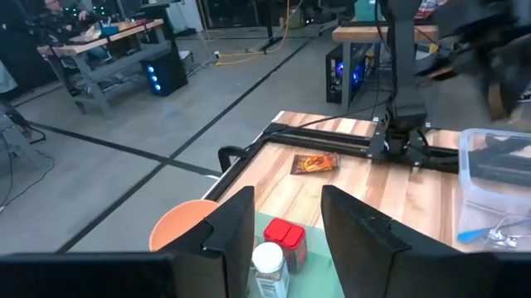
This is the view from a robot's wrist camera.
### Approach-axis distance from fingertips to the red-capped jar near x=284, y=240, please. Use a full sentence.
Depth-wise, along the approach, the red-capped jar near x=284, y=240 lies in front of the fingers by 27.2 cm.

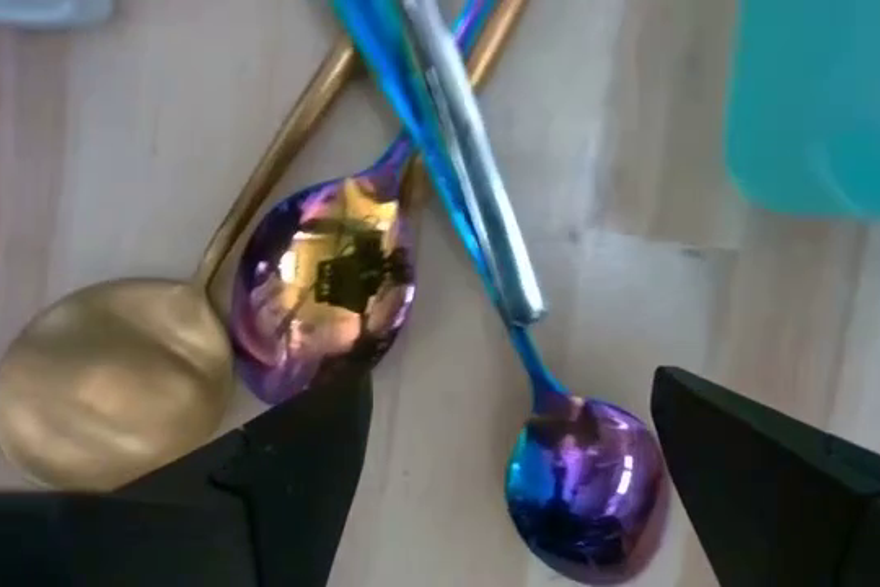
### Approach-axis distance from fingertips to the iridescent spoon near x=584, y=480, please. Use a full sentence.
Depth-wise, along the approach, the iridescent spoon near x=584, y=480 lies in front of the fingers by 1.1 cm.

